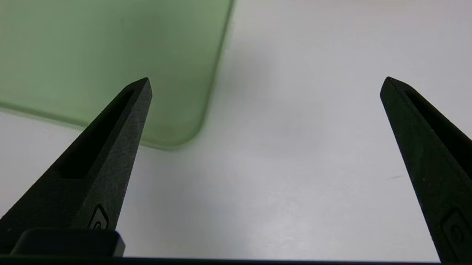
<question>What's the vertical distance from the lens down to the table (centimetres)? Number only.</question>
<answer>30.4</answer>
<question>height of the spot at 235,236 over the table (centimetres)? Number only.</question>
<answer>0.0</answer>
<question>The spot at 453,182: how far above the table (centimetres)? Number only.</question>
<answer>22.9</answer>
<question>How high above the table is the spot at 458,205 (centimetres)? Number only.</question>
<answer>23.1</answer>
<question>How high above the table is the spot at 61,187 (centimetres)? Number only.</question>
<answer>23.0</answer>
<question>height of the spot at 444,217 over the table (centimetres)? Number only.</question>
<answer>22.5</answer>
